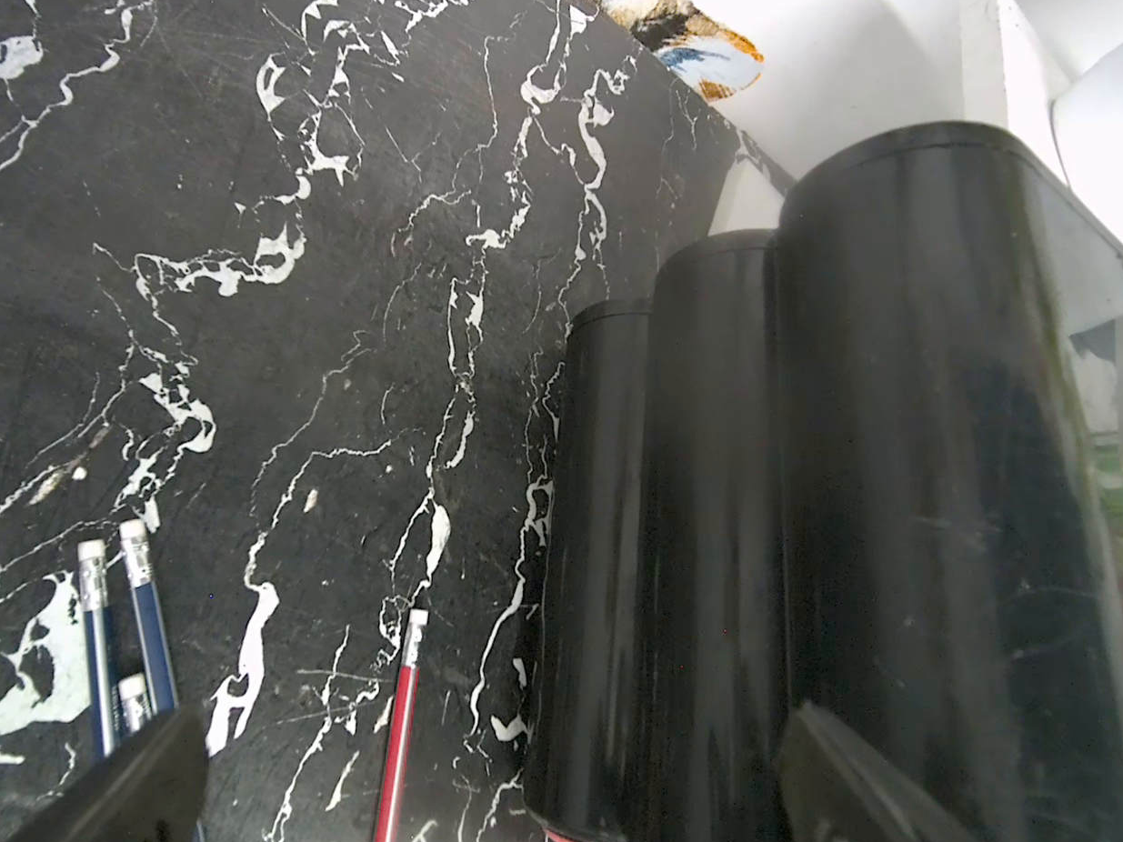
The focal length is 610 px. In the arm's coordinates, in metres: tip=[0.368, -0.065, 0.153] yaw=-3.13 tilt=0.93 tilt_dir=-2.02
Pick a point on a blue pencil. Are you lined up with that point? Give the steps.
Blue pencil: at (136, 544)
Spot straight below the gripper: (287, 678)
Gap right in the picture ≈ -0.052 m
Gap up in the picture ≈ 0.040 m
Picture right, in the arm's axes = (cos(yaw), sin(yaw)) = (cos(-3.13), sin(-3.13)) = (-1.000, -0.012)
Picture up, in the arm's axes = (-sin(yaw), cos(yaw)) = (0.012, -1.000)
Move = gap right × picture right + gap up × picture up = -0.052 × (-1.000, -0.012) + 0.040 × (0.012, -1.000) = (0.052, -0.039) m
Target = tip + move = (0.368, -0.065) + (0.052, -0.039) = (0.420, -0.104) m
Length of the move = √(0.052² + (-0.039)²) = 0.065 m
Lined up (within 0.02 m)? 0.065 ≥ 0.02, so no
